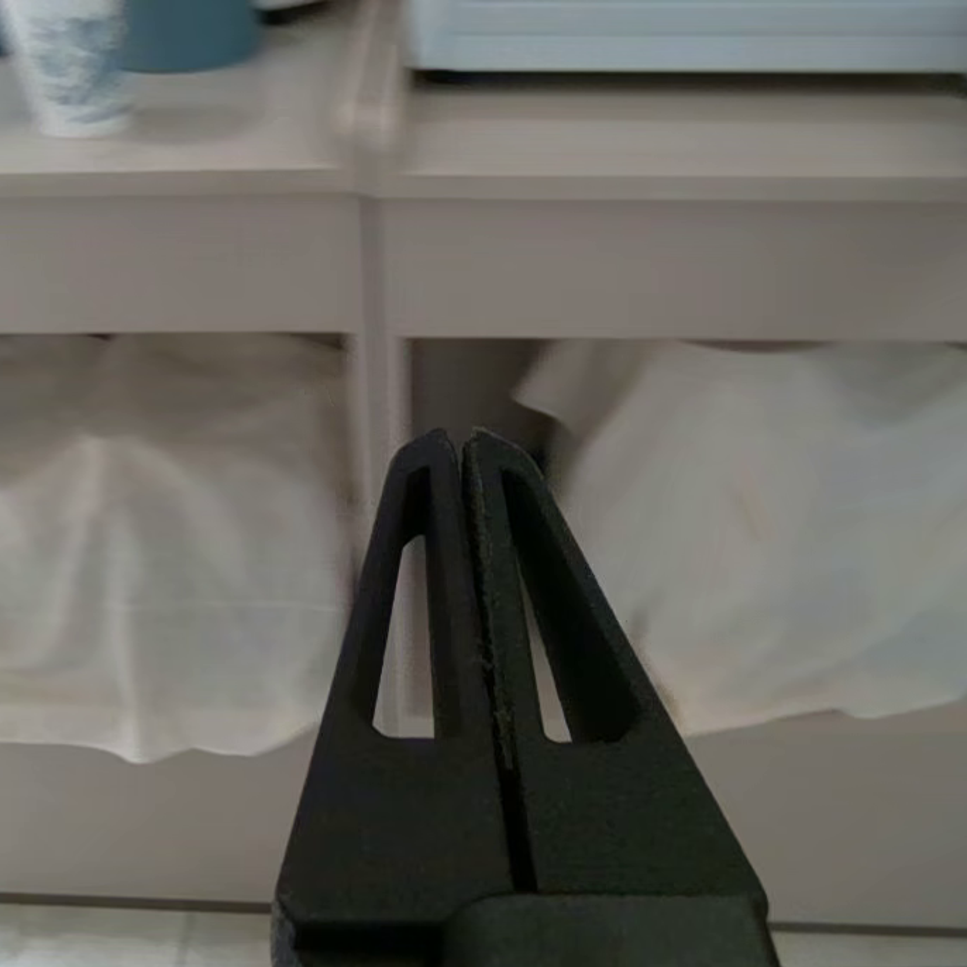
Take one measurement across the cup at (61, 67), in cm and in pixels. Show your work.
Real span: about 5.9 cm
Endpoints: (16, 70), (122, 63)
Span in pixels = sqrt((122 - 16)^2 + (70 - 63)^2) = 106 px
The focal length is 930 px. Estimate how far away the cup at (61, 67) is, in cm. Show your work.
Distance = focal length * real span / span in pixels = 930 * 5.9 / 106 = 51.8 cm
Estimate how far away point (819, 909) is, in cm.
101.7
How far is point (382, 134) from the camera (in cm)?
48.1
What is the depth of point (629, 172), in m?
0.489
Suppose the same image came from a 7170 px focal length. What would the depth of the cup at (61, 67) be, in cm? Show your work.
Distance = focal length * real span / span in pixels = 7170 * 5.9 / 106 = 399.1 cm
